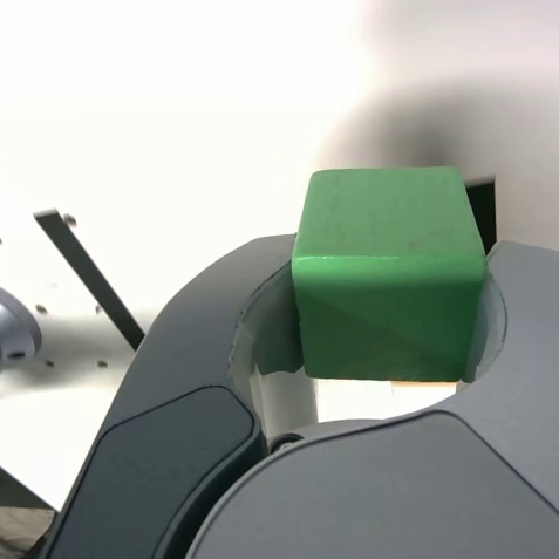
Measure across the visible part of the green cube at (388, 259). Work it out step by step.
Physical size ≈ 5.3 cm
Endpoints: (388, 169), (388, 379)
Size in the image = 379 - 169 = 210 px
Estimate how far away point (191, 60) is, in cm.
23.0
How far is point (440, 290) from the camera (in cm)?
9.3
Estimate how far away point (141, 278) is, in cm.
32.9
